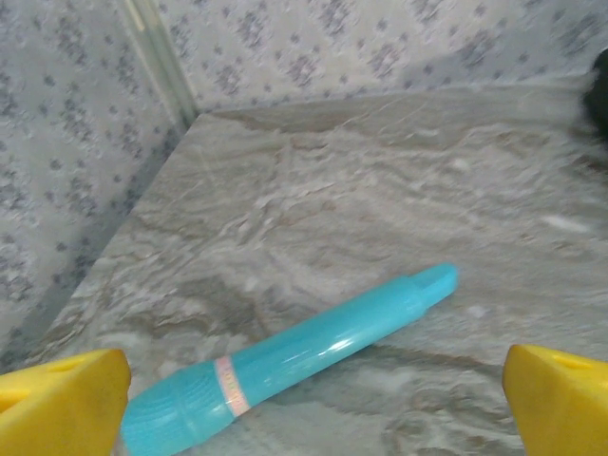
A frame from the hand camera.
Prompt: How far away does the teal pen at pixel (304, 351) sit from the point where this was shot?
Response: 231 millimeters.

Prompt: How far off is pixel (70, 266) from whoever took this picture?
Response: 404 millimeters.

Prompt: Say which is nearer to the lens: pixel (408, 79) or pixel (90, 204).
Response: Pixel (90, 204).

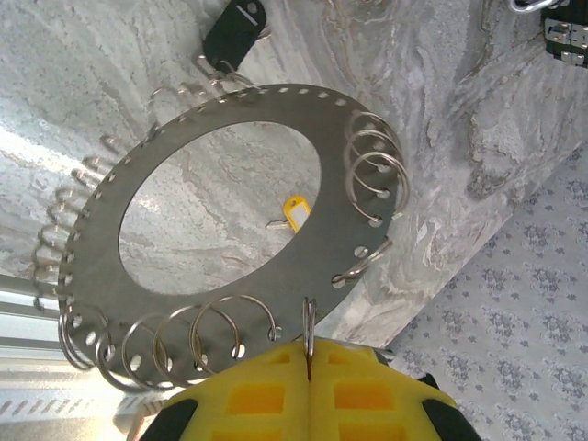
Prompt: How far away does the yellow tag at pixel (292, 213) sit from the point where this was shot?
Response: 321 millimeters.

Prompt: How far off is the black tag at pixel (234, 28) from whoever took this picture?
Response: 201 millimeters.

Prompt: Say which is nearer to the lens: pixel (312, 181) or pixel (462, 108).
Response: Pixel (312, 181).

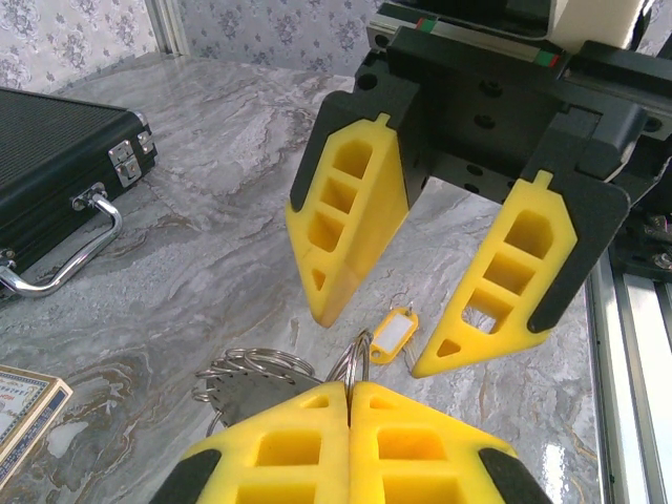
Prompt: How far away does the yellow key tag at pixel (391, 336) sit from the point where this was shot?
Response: 284 millimeters.

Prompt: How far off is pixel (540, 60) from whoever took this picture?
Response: 111 millimeters.

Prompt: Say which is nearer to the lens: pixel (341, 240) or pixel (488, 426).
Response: Pixel (341, 240).

